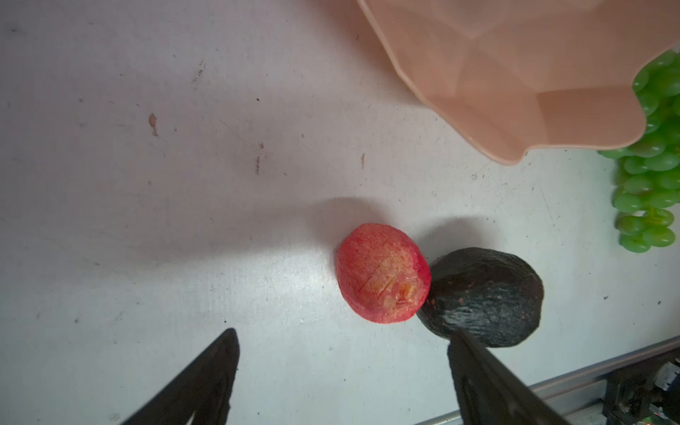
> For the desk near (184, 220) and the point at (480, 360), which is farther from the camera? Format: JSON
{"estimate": "desk near (184, 220)"}
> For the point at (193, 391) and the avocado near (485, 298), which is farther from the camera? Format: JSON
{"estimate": "avocado near (485, 298)"}
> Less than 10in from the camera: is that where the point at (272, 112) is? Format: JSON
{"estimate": true}
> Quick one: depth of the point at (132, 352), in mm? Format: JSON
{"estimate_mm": 142}
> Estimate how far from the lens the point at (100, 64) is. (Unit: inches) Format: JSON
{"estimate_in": 4.8}
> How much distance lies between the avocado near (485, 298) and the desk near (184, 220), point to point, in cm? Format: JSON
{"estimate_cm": 18.8}
